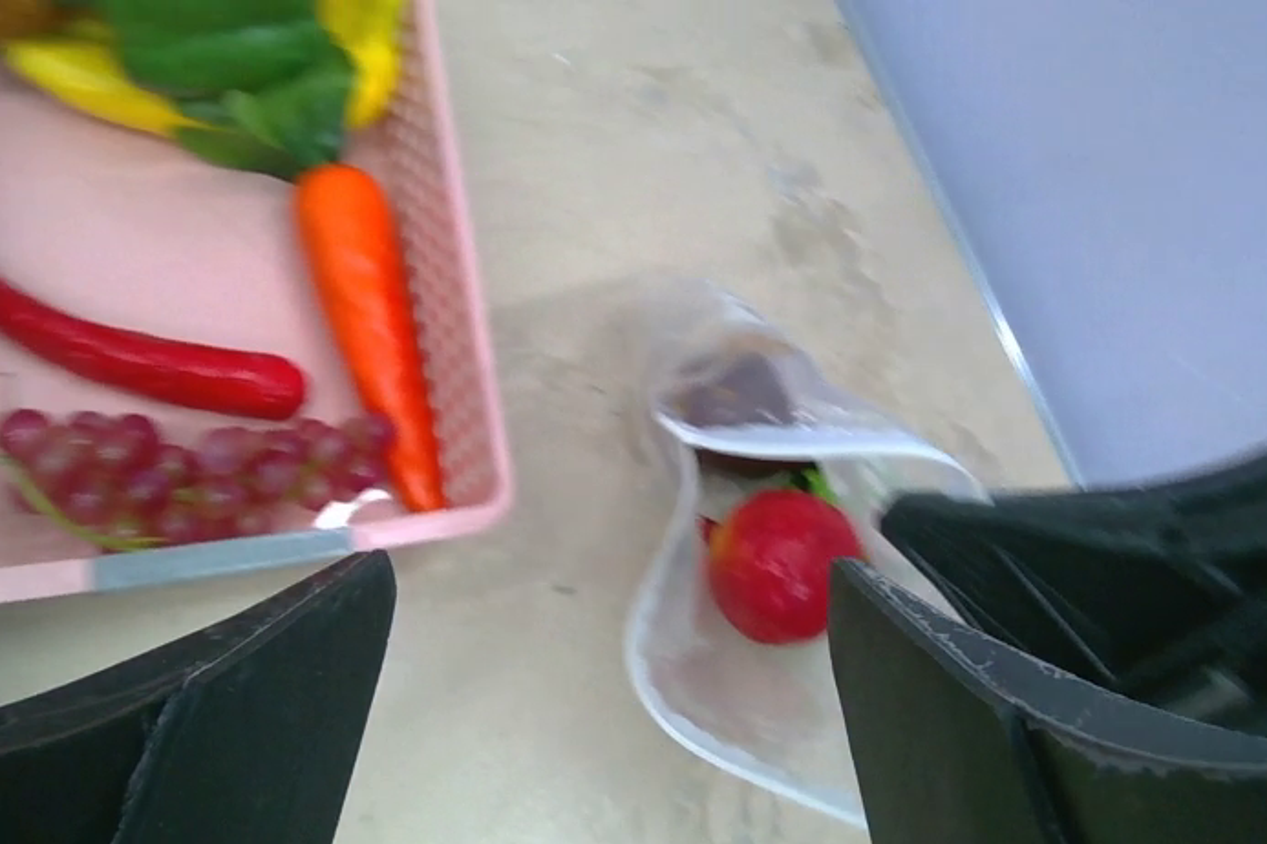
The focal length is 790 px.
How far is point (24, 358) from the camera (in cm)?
32.2
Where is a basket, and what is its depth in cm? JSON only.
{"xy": [138, 236], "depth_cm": 35.5}
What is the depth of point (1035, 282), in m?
0.667
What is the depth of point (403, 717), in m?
0.356
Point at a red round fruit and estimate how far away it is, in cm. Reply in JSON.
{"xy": [779, 543], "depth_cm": 36.8}
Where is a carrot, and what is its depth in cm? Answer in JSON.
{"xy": [348, 229], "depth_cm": 36.2}
